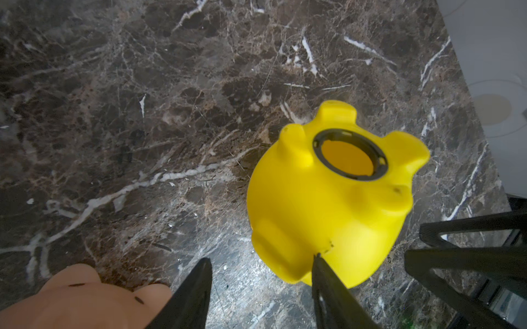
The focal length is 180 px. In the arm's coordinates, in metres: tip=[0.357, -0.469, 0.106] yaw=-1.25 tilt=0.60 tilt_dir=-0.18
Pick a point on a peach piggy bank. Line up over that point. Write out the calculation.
Peach piggy bank: at (75, 302)
Going straight down, the gripper lands at: (232, 225)
Error right in the image: about -0.092 m
Error up in the image: about -0.017 m
Image right, in the arm's axes = (cos(yaw), sin(yaw)) = (cos(-1.25), sin(-1.25)) = (0.315, -0.949)
Image up, in the arm's axes = (-sin(yaw), cos(yaw)) = (0.949, 0.315)
Move = error right * image right + error up * image up = -0.092 * (0.315, -0.949) + (-0.017) * (0.949, 0.315) = (-0.045, 0.082) m
New position = tip + move = (0.357, -0.469) + (-0.045, 0.082) = (0.312, -0.387) m
Distance to move = sqrt((-0.045)^2 + 0.082^2) = 0.094 m
Already lined up (within 0.02 m)? 0.094 >= 0.02, so no
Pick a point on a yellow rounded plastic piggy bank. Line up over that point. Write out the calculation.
Yellow rounded plastic piggy bank: at (330, 201)
Going straight down, the gripper lands at: (232, 225)
Error right in the image: about 0.038 m
Error up in the image: about 0.032 m
Image right, in the arm's axes = (cos(yaw), sin(yaw)) = (cos(-1.25), sin(-1.25)) = (0.315, -0.949)
Image up, in the arm's axes = (-sin(yaw), cos(yaw)) = (0.949, 0.315)
Move = error right * image right + error up * image up = 0.038 * (0.315, -0.949) + 0.032 * (0.949, 0.315) = (0.042, -0.026) m
New position = tip + move = (0.357, -0.469) + (0.042, -0.026) = (0.399, -0.495) m
Distance to move = sqrt(0.042^2 + (-0.026)^2) = 0.049 m
Already lined up (within 0.02 m)? 0.049 >= 0.02, so no
